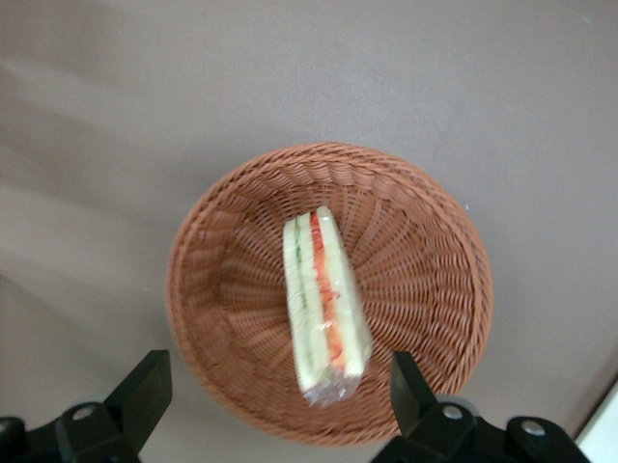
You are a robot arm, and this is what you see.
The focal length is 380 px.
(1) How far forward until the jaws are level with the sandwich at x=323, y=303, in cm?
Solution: 12.4 cm.
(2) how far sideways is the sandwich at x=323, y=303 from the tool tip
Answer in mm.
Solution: Right 22 mm.
